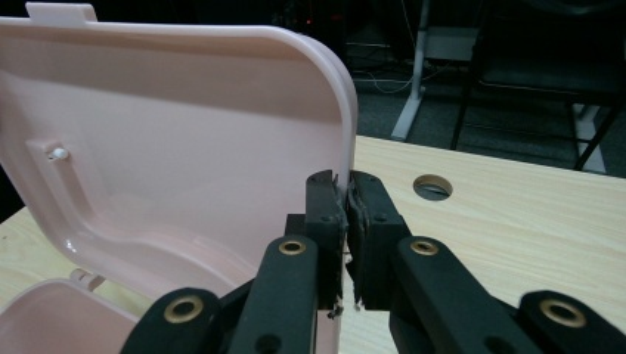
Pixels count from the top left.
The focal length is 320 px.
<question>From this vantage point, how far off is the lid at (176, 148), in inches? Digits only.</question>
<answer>6.8</answer>
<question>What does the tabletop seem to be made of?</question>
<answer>It seems to be made of light wood or a wood-look board.</answer>
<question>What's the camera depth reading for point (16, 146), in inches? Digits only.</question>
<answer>7.8</answer>
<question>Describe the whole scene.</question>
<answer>A black two-fingered gripper is closed around the edge of a pale pink lid that stands open on a light wooden table. The table has a round hole in it. Behind it is a dark area with a chair, metal legs and some cables on the floor.</answer>
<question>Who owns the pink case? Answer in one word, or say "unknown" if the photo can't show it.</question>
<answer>Unknown</answer>
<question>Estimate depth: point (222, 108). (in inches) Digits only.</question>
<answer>5.9</answer>
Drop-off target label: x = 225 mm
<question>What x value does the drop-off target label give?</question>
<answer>225 mm</answer>
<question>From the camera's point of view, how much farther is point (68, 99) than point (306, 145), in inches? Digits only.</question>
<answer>2.4</answer>
